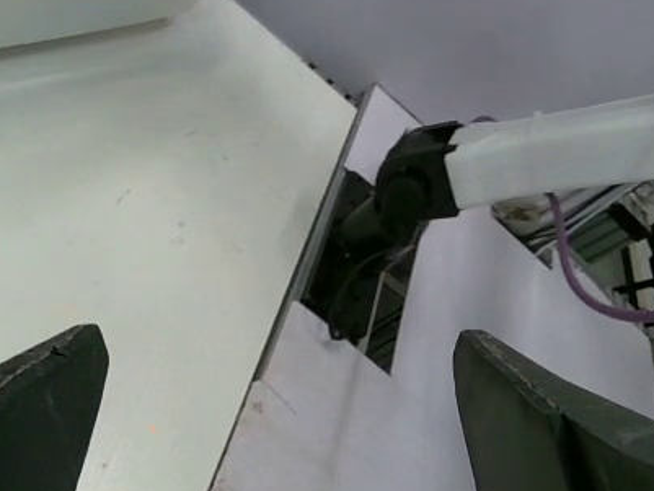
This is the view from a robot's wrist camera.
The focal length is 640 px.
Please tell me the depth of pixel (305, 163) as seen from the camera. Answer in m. Pixel (305, 163) sits about 0.665 m away.
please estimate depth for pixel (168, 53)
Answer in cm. I'd estimate 61.2 cm.
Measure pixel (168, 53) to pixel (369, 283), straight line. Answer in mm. Best guess: 293 mm.
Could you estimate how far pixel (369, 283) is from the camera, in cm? Close to 62.6 cm.
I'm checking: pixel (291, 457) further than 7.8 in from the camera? Yes
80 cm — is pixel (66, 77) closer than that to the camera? Yes
